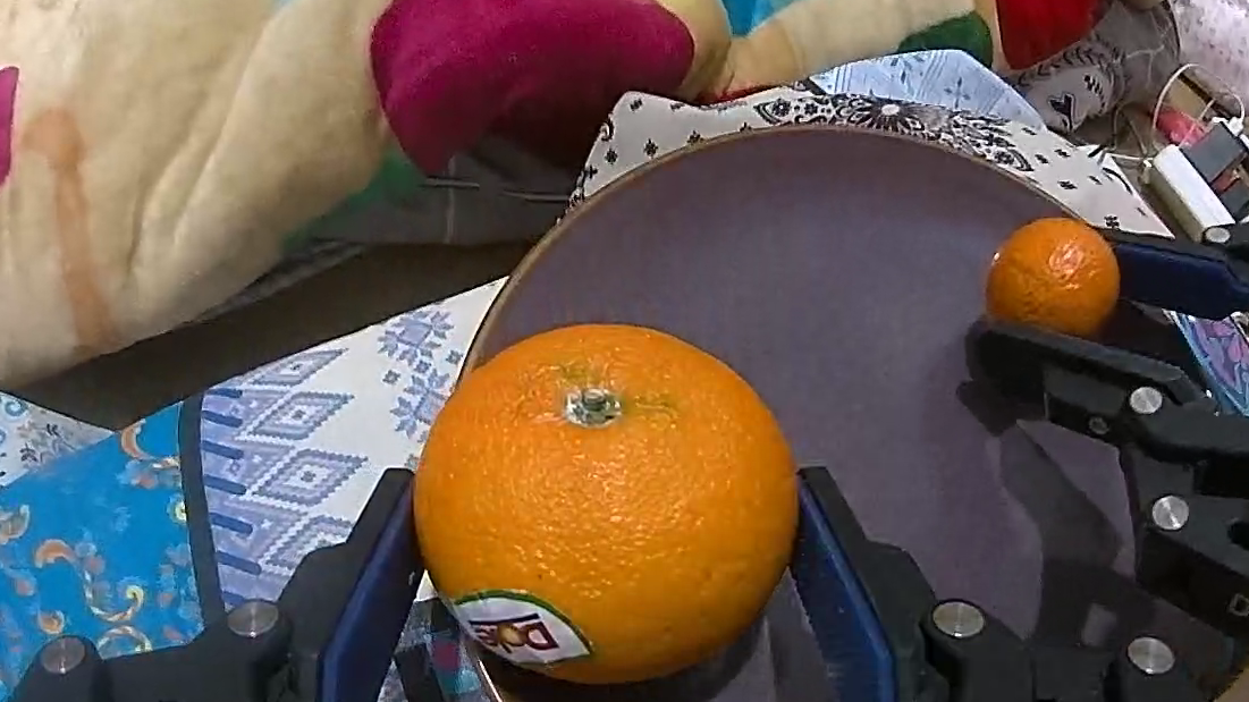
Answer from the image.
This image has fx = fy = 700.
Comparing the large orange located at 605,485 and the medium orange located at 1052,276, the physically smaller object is the medium orange.
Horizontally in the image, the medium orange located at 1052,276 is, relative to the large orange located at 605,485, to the right.
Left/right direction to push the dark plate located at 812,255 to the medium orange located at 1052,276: right.
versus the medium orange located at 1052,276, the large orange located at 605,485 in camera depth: closer
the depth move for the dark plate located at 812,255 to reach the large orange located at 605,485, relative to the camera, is closer
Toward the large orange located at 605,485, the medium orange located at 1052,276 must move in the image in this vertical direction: down.
